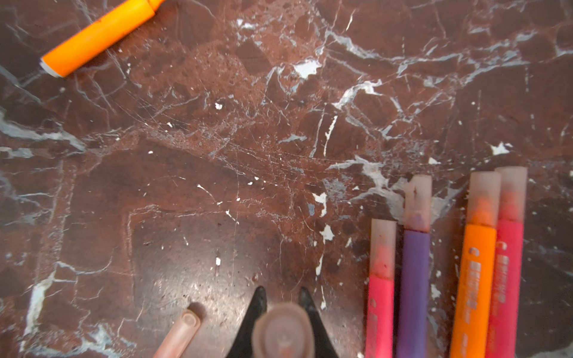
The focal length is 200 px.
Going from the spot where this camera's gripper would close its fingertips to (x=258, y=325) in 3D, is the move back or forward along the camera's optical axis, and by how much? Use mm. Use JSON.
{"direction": "back", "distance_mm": 26}

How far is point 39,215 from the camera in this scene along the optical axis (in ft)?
0.527

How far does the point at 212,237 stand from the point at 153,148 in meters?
0.083

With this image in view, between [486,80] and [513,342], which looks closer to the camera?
[513,342]

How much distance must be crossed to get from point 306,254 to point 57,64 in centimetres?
24.5

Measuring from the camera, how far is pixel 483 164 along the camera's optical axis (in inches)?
5.91

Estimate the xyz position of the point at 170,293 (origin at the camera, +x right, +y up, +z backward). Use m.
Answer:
(-0.080, -0.078, -0.149)

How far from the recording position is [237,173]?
158 mm

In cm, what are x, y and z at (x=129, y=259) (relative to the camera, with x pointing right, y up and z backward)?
(-11.4, -5.6, -15.3)

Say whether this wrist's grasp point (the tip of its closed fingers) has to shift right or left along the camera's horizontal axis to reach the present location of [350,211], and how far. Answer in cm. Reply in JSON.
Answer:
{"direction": "right", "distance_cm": 5.4}

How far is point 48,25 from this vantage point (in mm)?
183

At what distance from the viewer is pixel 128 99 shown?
0.170m

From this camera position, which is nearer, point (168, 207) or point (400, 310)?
point (400, 310)

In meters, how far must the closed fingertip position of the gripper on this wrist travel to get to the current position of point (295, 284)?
0.056

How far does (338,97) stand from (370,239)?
0.106 metres

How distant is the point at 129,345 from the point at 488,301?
0.802 feet

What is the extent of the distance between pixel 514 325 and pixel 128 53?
1.109 feet

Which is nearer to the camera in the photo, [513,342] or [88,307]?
[513,342]

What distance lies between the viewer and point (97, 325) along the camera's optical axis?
5.85 inches

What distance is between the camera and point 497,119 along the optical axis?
15.4 centimetres

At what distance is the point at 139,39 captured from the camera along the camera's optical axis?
0.579 feet

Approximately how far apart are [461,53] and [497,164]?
0.087 m

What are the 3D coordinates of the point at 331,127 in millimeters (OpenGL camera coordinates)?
(41, 40, -159)

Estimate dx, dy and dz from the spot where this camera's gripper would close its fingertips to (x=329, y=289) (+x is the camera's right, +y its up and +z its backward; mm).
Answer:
(37, -22, -49)

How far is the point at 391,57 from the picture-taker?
16.4 centimetres
